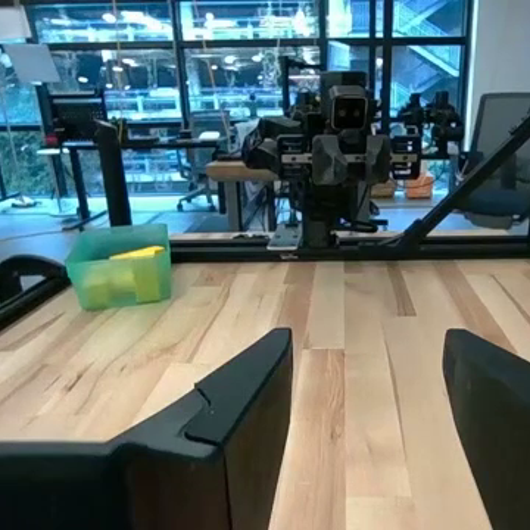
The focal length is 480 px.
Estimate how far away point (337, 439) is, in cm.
33.0
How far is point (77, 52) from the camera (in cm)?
319.4
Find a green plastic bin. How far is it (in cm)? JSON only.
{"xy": [112, 281], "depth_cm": 56.1}
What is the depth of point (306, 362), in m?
0.422
